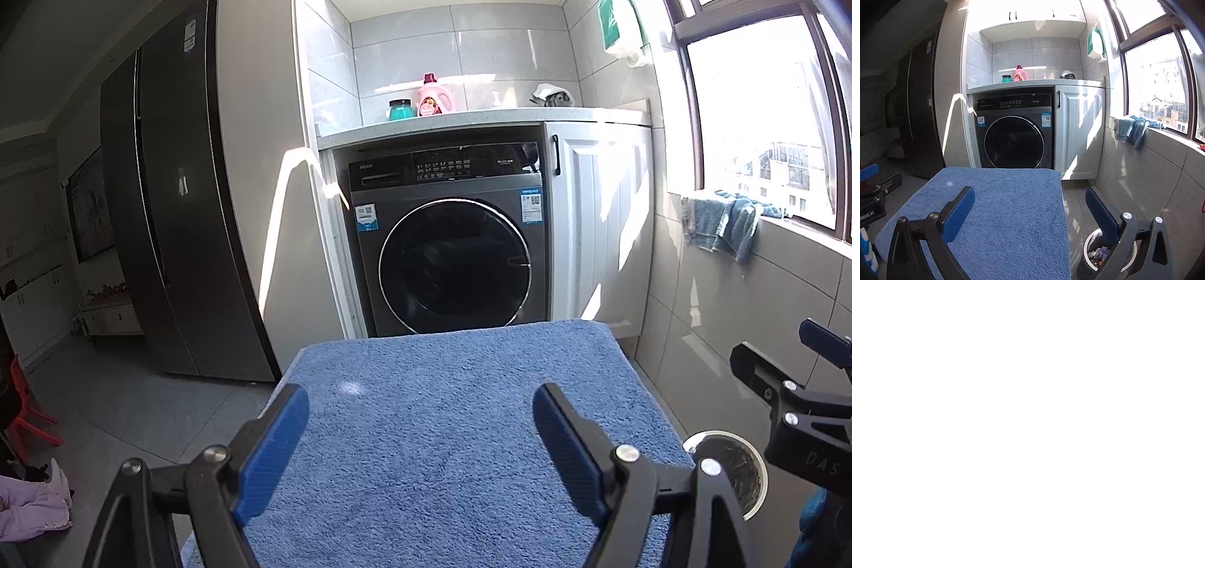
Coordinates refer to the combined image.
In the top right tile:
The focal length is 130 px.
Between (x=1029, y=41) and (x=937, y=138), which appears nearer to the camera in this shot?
(x=937, y=138)

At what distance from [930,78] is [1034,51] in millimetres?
1222

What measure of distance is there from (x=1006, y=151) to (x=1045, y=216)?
760 mm

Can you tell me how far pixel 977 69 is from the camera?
1049mm

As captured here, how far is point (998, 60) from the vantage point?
1.372 metres

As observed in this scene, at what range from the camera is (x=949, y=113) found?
0.924m

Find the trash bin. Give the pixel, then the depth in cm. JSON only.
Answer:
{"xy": [1092, 248], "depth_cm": 44.5}

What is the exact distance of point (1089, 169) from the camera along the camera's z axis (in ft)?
3.532

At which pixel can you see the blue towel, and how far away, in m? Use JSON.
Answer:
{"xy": [1011, 215], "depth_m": 0.342}

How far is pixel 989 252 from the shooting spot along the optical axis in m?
0.223

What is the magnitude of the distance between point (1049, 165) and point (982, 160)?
0.577 m

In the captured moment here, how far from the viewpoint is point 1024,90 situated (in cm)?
92.4

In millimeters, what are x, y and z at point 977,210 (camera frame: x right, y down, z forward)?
(-165, 187, 358)

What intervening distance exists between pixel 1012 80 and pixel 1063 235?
154.9 centimetres

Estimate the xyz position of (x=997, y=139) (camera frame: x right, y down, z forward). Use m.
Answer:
(-0.256, -0.085, 1.011)

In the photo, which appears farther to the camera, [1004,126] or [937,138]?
[937,138]

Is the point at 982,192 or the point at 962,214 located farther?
the point at 982,192

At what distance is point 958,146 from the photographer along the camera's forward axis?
1.013 metres

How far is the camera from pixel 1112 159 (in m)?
0.811
